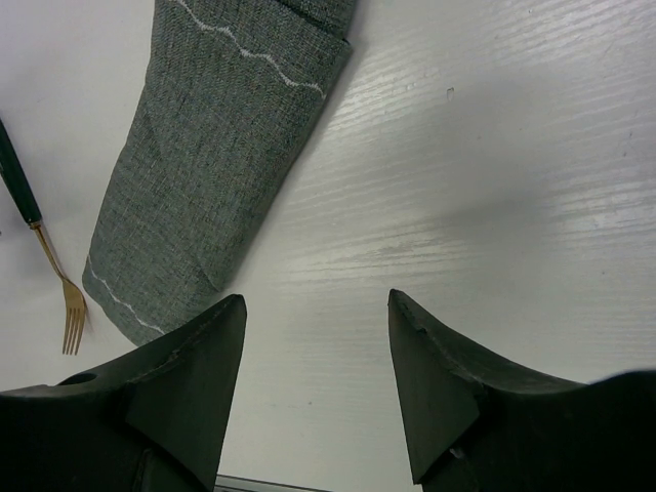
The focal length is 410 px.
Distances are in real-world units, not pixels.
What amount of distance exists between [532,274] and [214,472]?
0.15 metres

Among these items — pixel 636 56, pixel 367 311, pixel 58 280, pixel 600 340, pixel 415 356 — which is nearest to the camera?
pixel 415 356

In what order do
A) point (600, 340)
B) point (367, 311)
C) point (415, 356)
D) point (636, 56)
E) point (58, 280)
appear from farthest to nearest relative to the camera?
point (58, 280) > point (367, 311) > point (600, 340) > point (636, 56) > point (415, 356)

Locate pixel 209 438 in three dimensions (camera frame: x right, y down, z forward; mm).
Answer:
(-31, 49, 105)

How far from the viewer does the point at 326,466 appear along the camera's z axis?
282 millimetres

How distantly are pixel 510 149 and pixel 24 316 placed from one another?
1.425 ft

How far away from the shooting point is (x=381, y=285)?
209mm

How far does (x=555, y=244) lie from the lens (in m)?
0.17

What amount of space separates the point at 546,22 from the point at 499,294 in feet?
0.36

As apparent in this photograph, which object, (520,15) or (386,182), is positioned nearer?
(520,15)

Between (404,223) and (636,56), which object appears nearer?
(636,56)

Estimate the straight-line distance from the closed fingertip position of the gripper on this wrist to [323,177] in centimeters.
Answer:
7.4

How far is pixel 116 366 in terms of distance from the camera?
0.08 meters

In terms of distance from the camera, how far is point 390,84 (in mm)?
171

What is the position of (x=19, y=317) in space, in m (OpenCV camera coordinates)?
(-0.296, 0.065, 0.382)

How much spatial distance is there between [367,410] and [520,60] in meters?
0.20

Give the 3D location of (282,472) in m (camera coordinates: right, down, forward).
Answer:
(-0.036, 0.169, 0.304)

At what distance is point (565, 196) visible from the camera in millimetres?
160

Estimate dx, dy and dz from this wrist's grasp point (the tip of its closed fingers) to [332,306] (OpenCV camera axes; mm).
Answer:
(7, 13, 78)

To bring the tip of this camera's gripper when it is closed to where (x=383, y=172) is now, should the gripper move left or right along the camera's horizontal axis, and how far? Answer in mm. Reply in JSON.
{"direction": "right", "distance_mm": 30}

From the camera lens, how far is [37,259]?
0.33 m

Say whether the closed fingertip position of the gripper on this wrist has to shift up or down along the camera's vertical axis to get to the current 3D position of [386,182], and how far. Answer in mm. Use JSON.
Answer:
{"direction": "up", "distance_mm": 50}

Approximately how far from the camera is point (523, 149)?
16.0 centimetres

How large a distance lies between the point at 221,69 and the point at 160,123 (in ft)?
0.15

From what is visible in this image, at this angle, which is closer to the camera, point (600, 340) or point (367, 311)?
point (600, 340)

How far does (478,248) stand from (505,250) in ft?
0.04

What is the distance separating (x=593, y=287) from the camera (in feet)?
0.55
